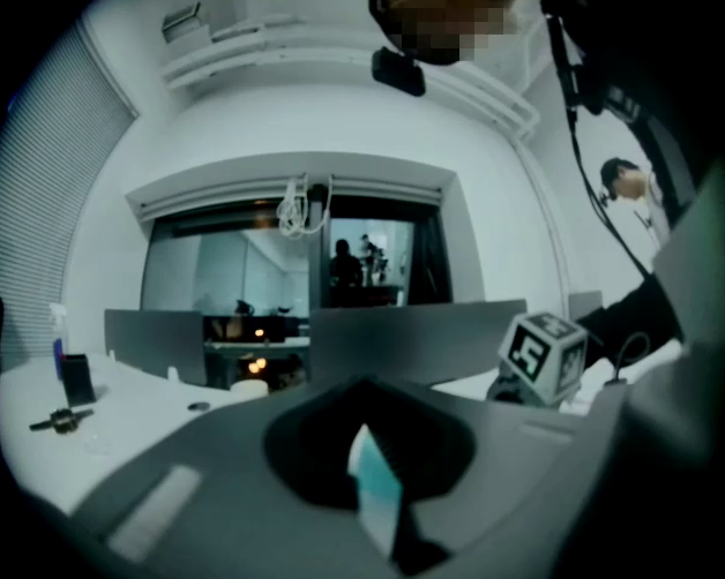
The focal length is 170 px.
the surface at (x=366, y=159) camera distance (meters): 0.770
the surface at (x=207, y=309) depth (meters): 1.063
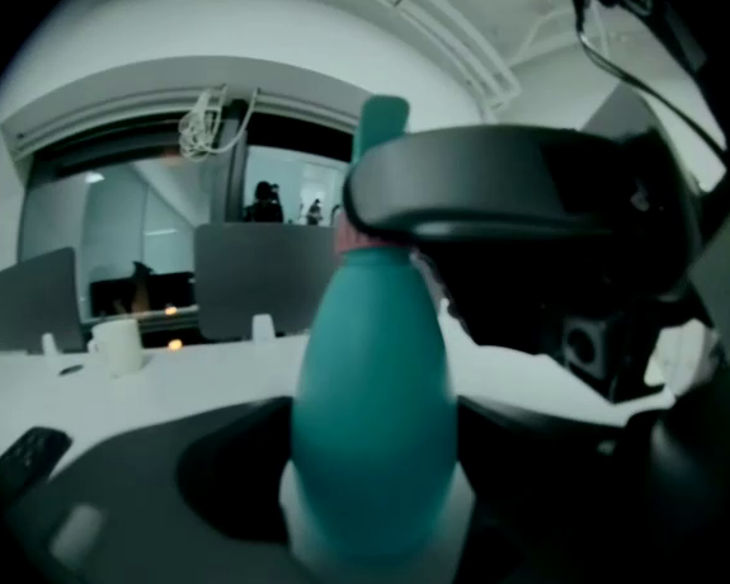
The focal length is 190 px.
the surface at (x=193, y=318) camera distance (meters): 0.785
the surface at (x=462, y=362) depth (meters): 0.256
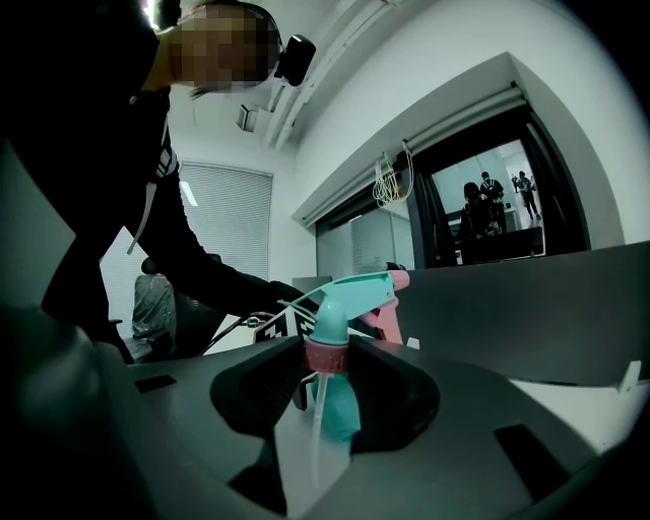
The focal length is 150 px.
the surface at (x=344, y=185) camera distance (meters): 1.167
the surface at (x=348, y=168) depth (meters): 0.973
